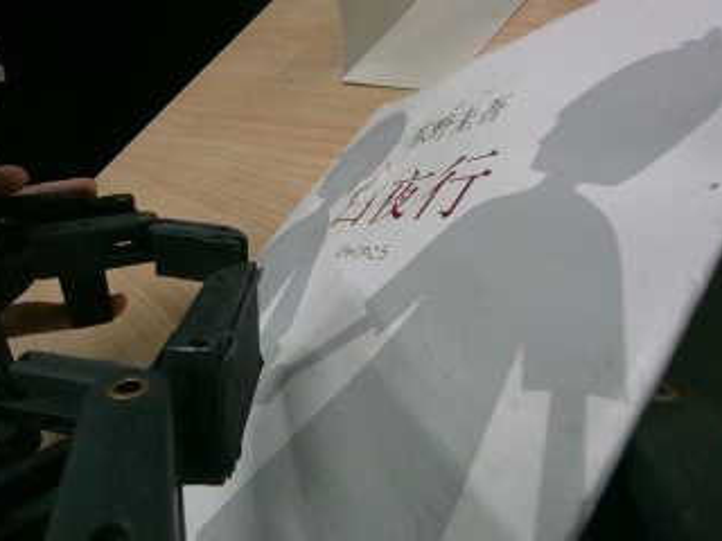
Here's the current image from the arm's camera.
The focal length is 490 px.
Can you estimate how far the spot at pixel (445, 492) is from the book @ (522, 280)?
3.6 centimetres
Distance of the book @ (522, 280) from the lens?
8.4 centimetres
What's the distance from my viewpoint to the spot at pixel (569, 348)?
7.0 centimetres
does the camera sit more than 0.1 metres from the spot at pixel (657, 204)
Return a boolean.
false
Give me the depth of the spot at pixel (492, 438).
6.9 centimetres
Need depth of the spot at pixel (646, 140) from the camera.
8.8 centimetres
